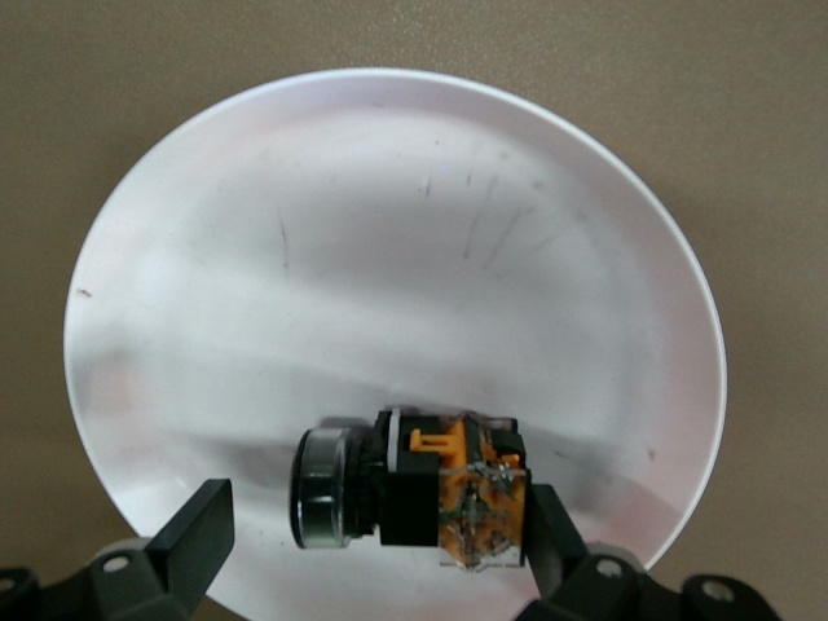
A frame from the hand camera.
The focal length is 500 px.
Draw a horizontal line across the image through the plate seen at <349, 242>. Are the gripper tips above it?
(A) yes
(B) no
(B)
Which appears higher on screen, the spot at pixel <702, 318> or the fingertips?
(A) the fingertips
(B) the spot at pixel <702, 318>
(B)
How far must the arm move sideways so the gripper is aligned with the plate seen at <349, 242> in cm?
0.8 cm to the left.
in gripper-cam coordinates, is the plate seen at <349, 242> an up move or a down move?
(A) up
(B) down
(A)
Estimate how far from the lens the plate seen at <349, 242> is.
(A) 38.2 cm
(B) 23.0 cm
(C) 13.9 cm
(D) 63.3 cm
(C)
